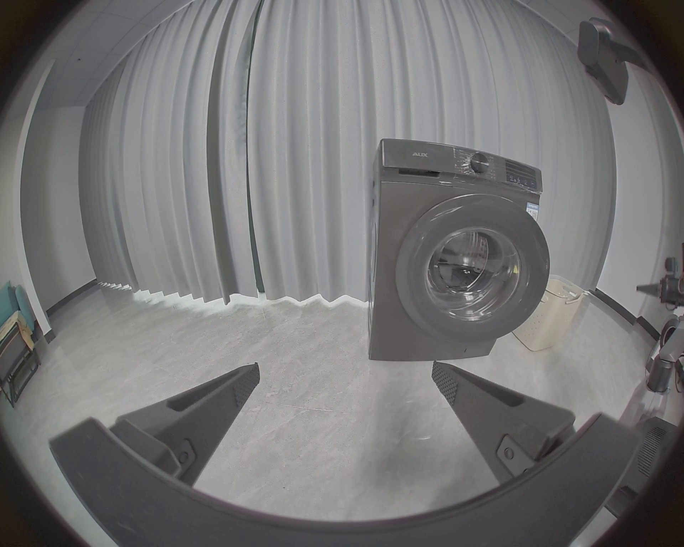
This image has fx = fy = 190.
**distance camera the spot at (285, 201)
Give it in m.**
1.003 meters

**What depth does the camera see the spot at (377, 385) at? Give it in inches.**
26.0 inches

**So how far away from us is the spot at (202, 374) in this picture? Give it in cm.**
65.2 centimeters

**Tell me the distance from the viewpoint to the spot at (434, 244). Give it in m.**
0.513 meters

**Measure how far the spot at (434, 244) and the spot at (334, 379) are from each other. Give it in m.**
0.629 meters

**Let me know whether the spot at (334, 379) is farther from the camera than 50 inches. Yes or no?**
no

